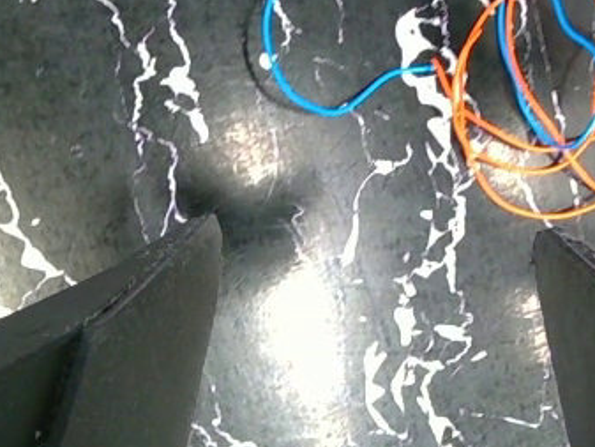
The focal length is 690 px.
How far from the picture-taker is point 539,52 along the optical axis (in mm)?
266

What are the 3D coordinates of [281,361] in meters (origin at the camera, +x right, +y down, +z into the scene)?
(-0.005, 0.049, 0.255)

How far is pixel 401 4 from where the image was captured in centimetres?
25.0

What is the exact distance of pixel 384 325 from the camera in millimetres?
263

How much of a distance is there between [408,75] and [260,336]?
0.11m

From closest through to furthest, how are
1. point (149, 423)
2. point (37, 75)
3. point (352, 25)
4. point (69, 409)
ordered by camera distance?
point (69, 409), point (149, 423), point (37, 75), point (352, 25)

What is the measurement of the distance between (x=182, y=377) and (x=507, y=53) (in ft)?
0.64

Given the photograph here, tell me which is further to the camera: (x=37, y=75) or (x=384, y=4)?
(x=384, y=4)

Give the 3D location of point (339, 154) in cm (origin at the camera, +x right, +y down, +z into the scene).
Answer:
(1.6, -2.5, 25.2)

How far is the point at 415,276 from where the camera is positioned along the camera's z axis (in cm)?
26.4

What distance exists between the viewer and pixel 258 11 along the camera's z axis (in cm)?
23.9

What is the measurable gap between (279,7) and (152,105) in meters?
0.06

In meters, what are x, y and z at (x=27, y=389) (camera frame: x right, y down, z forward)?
(-0.025, 0.016, 0.071)

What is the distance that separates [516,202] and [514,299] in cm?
4.0

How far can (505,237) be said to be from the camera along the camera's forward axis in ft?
0.89

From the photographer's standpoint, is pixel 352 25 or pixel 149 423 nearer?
pixel 149 423

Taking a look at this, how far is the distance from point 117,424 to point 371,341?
175 mm

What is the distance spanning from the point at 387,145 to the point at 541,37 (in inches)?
3.17

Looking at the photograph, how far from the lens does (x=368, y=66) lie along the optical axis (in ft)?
0.82

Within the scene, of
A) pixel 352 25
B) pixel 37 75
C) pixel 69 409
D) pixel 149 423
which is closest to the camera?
pixel 69 409

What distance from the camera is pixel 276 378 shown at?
0.26 metres

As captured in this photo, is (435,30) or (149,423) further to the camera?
(435,30)

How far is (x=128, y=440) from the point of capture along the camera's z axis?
3.94 inches
